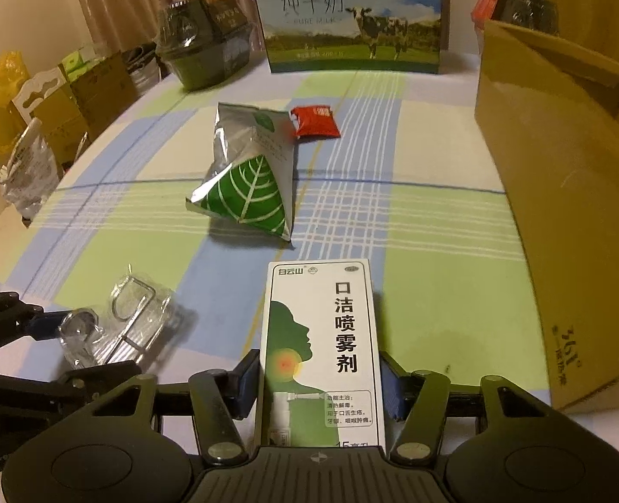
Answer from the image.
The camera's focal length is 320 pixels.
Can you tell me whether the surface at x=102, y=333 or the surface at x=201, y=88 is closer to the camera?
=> the surface at x=102, y=333
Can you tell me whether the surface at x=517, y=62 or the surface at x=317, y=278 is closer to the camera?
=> the surface at x=317, y=278
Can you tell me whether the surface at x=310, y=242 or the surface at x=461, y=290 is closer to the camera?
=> the surface at x=461, y=290
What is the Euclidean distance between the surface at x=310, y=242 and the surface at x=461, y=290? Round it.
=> 11 centimetres
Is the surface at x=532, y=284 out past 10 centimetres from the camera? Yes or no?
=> yes
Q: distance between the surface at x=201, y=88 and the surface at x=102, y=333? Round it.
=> 47 centimetres
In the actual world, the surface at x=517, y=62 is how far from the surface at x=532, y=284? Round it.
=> 17 centimetres
